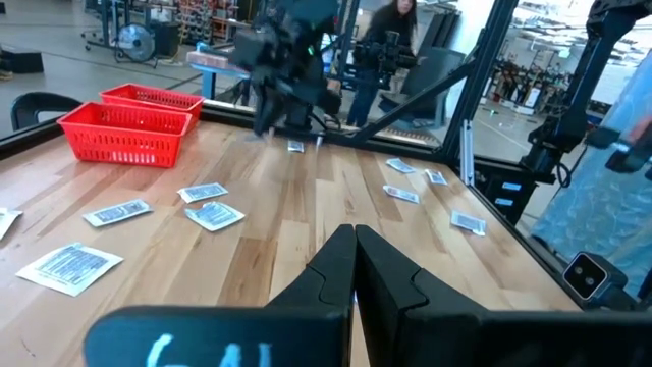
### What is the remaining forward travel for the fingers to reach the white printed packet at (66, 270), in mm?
Looks like 150 mm.

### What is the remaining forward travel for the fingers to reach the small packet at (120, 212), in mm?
Looks like 248 mm.

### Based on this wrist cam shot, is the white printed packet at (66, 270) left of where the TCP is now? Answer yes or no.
yes

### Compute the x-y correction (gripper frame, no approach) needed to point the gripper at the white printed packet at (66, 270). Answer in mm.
It's 243 mm left and 113 mm down.

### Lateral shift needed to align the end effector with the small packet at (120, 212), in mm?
Looks like 251 mm left.

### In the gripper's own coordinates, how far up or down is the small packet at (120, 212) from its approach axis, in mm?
Move the gripper 101 mm down.

